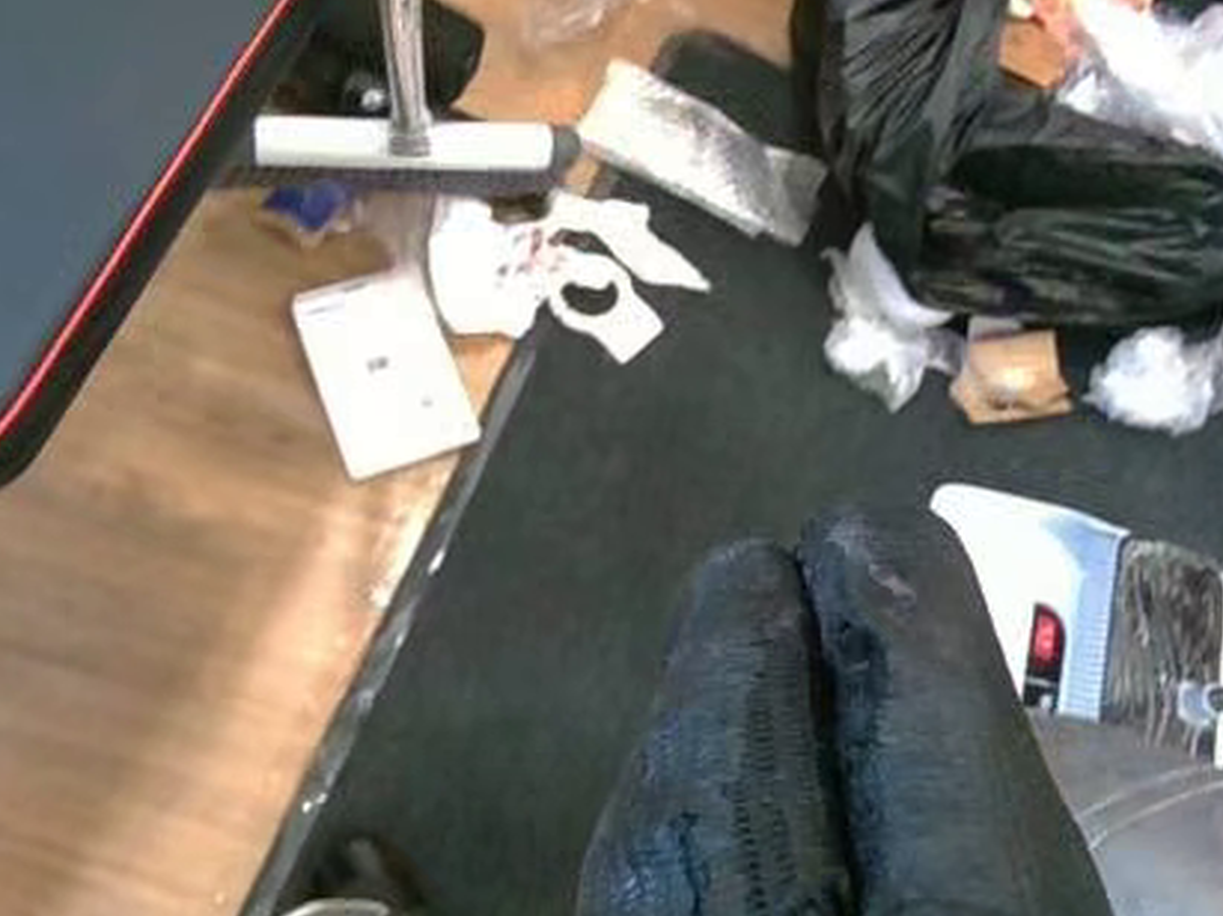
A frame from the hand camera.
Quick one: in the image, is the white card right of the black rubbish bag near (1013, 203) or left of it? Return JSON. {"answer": "left"}
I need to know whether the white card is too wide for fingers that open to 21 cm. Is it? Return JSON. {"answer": false}
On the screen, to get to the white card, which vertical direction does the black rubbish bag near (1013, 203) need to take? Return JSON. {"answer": "down"}
